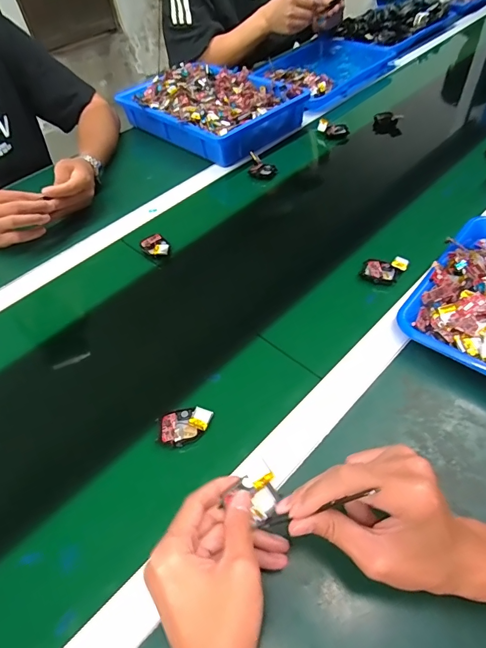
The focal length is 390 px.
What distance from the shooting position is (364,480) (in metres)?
0.257

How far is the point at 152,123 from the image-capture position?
2.684 feet

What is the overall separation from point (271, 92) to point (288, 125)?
0.093 meters

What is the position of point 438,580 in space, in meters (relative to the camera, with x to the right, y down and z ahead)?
(0.129, 0.170, 0.259)

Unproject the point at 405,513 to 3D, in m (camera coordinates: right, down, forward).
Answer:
(0.102, 0.119, 0.245)

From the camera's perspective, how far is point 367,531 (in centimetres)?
27.1

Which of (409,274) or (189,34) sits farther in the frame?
(189,34)

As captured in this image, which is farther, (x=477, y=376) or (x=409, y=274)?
(x=409, y=274)

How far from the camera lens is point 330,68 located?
3.379 ft

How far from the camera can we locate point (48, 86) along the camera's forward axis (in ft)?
2.559

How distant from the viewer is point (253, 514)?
1.069 feet

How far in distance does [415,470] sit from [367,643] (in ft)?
0.450

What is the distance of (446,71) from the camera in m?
1.518

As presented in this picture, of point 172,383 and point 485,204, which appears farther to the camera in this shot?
point 172,383

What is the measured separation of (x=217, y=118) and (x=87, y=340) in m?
0.586

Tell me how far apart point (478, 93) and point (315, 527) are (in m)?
1.627

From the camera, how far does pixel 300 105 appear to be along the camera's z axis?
0.762 m

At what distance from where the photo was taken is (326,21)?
3.184ft

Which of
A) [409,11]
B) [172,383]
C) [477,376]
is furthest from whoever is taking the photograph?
[409,11]

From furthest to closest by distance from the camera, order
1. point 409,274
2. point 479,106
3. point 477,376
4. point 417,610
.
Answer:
point 479,106 → point 409,274 → point 477,376 → point 417,610

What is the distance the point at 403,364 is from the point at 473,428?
0.088m

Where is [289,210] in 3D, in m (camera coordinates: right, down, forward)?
(0.183, -0.443, 1.527)

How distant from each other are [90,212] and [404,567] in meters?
0.676
